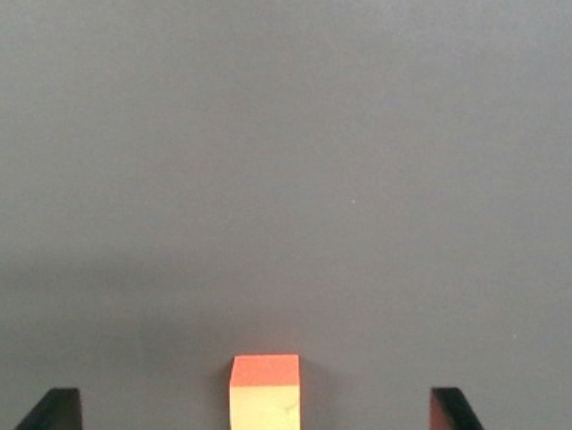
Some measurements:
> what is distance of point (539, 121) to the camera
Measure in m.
Around 0.534 m.
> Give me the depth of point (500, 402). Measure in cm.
Around 58.8 cm.
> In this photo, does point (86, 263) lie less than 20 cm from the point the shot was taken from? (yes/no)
No.
